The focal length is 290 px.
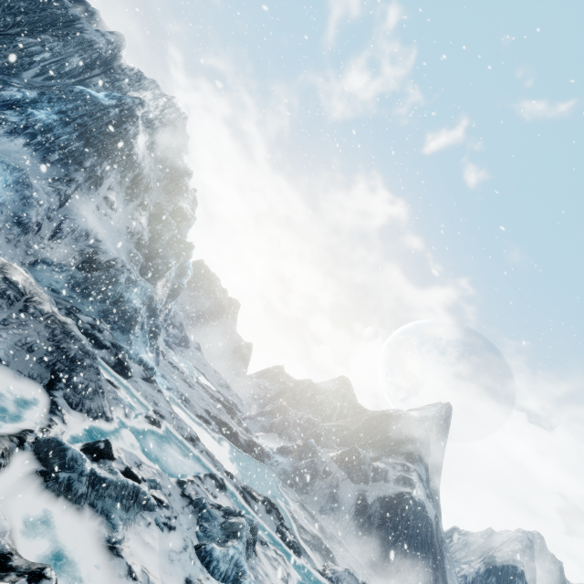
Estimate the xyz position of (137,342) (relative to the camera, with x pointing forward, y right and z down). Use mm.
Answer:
(25453, -13482, 4415)

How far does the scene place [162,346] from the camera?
42.1 m

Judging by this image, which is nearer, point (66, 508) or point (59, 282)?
point (66, 508)

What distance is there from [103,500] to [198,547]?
3911 millimetres

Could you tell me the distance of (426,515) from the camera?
39.8 metres

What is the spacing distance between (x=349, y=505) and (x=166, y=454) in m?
32.9

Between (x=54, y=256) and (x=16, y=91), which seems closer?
(x=54, y=256)

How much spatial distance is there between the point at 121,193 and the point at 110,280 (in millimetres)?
17243

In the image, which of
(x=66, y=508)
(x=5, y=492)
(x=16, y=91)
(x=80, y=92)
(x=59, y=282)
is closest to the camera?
(x=5, y=492)

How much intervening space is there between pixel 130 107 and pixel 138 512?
1549 inches

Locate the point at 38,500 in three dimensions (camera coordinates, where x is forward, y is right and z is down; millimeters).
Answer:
(6703, -5813, 4786)

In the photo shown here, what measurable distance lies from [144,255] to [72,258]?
56.7 feet

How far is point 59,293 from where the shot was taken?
71.2 feet

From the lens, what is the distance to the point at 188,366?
199ft

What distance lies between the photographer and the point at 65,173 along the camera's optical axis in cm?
2823

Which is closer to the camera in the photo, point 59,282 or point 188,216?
point 59,282

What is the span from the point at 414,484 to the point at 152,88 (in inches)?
2886

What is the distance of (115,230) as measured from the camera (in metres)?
34.0

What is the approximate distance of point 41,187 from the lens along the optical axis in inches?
907

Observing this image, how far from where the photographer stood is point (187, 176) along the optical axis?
169 feet

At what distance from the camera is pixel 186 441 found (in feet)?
60.5

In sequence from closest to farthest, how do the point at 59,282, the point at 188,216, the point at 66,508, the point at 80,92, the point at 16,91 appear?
the point at 66,508, the point at 59,282, the point at 16,91, the point at 80,92, the point at 188,216

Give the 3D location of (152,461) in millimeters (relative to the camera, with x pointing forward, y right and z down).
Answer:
(13062, -6225, 7572)
